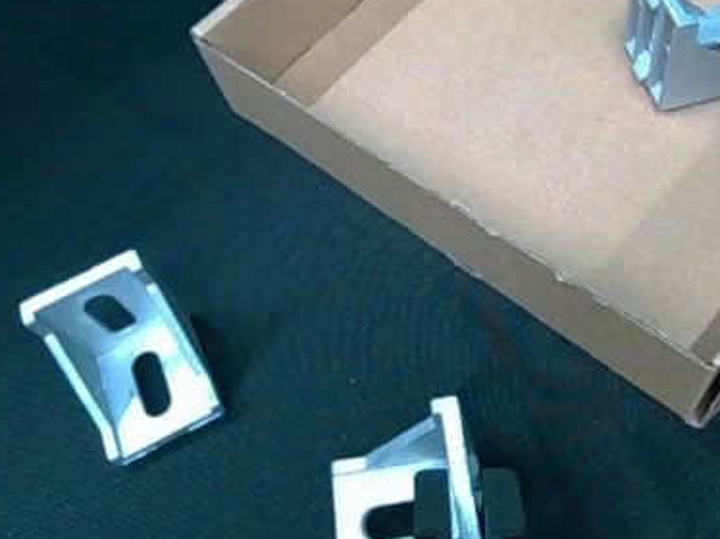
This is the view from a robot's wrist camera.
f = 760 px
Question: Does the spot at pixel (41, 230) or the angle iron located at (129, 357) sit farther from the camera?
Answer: the spot at pixel (41, 230)

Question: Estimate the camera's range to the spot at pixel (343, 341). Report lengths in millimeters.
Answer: 236mm

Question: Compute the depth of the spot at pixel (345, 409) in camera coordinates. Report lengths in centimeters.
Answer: 22.6cm

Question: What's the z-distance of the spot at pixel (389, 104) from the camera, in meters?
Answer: 0.274m

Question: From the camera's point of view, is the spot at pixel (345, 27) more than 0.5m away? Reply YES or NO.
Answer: NO

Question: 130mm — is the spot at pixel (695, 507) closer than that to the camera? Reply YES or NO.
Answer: NO

